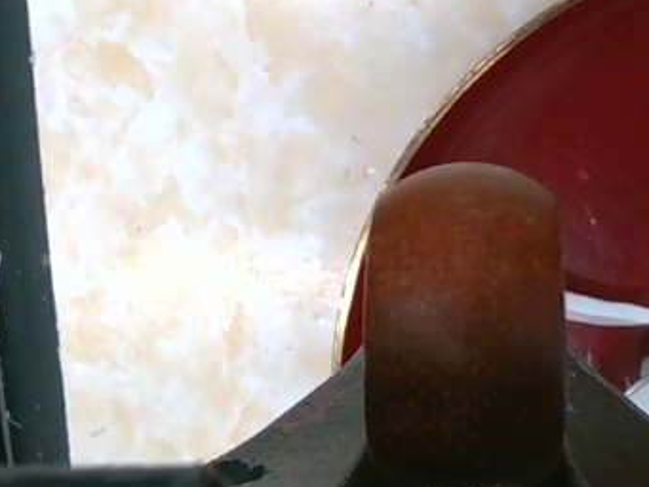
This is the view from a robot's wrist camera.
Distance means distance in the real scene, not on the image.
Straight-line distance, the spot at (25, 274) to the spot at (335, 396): 0.25 meters.
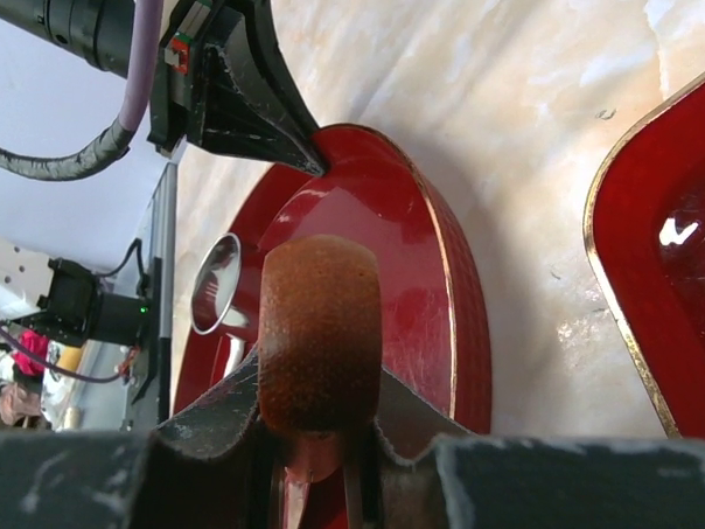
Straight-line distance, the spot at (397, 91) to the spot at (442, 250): 0.14 meters.
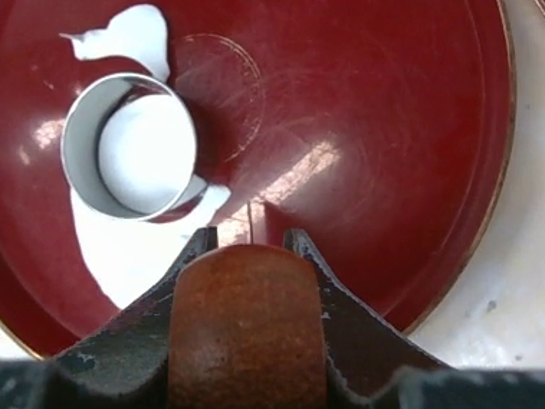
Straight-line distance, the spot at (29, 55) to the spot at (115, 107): 0.07 meters.
